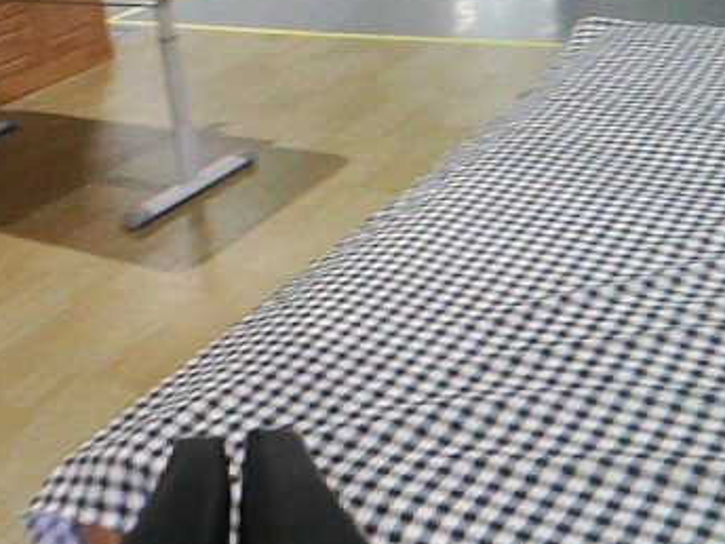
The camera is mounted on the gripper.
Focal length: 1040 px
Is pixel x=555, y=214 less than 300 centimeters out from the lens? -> Yes
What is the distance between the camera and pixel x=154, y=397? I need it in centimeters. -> 106.4 centimeters
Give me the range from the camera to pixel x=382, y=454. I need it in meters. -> 0.883 meters
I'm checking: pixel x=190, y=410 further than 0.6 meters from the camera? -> Yes
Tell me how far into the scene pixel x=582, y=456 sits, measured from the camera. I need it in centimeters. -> 86.9 centimeters
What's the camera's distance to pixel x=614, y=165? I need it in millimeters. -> 1437 millimeters
